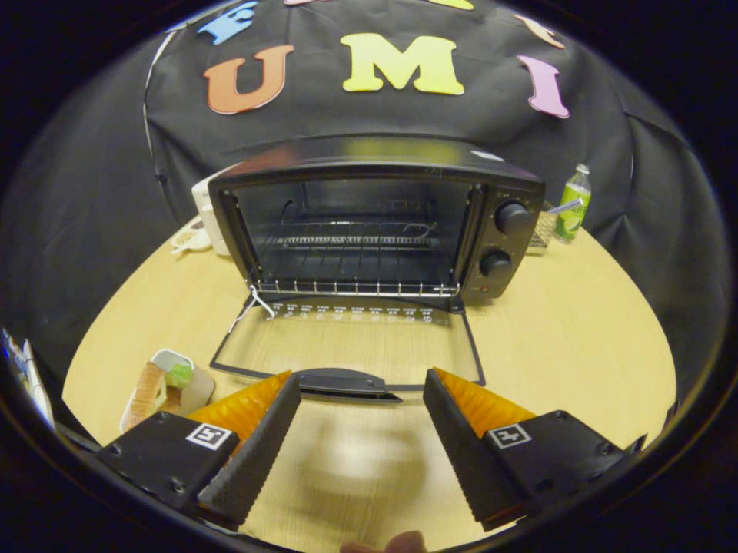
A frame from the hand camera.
Can you tell if point x=178, y=202 is closer to the camera than the small white dish at x=197, y=384? Format: JSON
Answer:
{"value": false}
is point x=176, y=197 behind point x=384, y=415 depth-wise
Format: JSON
Answer:
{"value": true}
farther from camera: point x=283, y=408 or point x=447, y=349? Format: JSON
Answer:
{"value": "point x=447, y=349"}
What depth would a depth sensor at the camera report for point x=541, y=330? (Unit: cm) Format: JSON
Answer:
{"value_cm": 25.2}
Report the depth value at point x=331, y=162. (Unit: cm) Format: JSON
Answer:
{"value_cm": 18.6}
